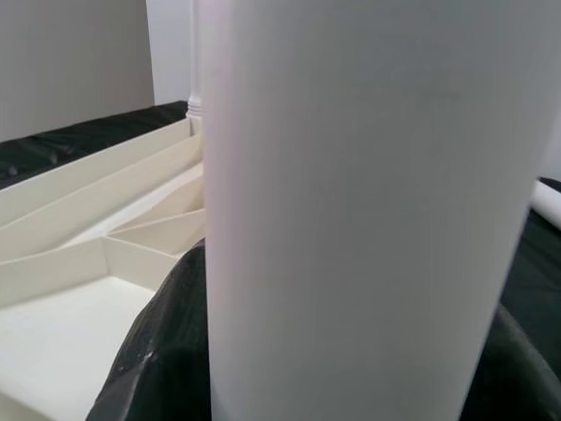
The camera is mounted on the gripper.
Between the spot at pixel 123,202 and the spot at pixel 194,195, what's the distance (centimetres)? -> 6.9cm
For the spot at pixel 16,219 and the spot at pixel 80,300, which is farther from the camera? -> the spot at pixel 16,219
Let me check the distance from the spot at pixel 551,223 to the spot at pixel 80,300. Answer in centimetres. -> 42.9cm
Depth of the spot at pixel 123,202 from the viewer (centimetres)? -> 37.0cm
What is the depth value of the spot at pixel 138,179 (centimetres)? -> 40.0cm
